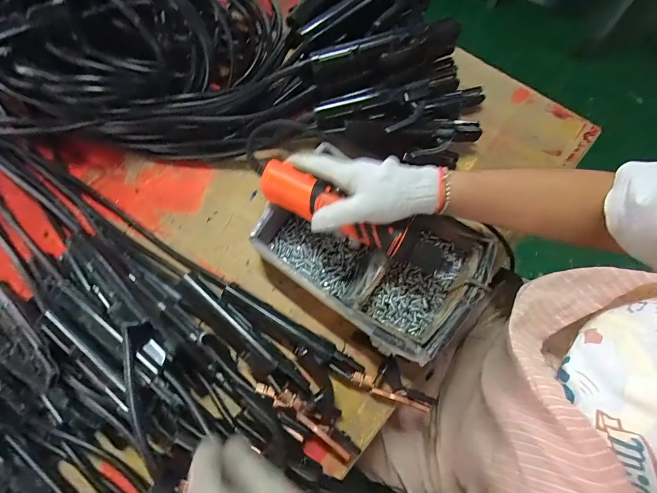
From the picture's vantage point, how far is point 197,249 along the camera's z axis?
461mm

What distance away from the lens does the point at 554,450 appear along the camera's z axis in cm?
20.7

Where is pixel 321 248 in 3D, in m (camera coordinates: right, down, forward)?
(-0.009, 0.003, 0.441)

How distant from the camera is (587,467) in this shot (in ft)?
0.617

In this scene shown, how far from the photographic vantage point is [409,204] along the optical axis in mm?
348

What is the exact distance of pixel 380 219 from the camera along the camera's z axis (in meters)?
0.358

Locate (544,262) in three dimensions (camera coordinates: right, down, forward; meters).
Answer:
(0.387, 0.029, 0.600)

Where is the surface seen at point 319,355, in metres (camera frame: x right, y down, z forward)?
(-0.010, 0.127, 0.389)

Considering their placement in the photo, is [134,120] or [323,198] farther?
[134,120]

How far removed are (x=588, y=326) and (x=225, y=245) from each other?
1.335 ft

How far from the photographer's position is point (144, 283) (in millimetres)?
403

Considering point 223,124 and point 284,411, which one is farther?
point 223,124

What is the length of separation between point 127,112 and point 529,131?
61.2 centimetres

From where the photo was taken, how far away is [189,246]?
18.23 inches

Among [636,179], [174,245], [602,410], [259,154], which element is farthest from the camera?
[259,154]

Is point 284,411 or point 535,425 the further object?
point 284,411

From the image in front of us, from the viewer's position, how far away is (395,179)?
13.58 inches

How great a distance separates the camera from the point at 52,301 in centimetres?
36.9

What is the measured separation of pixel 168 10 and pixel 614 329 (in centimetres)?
62.7

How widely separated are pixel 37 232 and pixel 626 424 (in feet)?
2.234

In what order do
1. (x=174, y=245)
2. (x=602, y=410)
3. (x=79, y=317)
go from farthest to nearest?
1. (x=174, y=245)
2. (x=79, y=317)
3. (x=602, y=410)

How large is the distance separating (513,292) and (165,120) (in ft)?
1.835
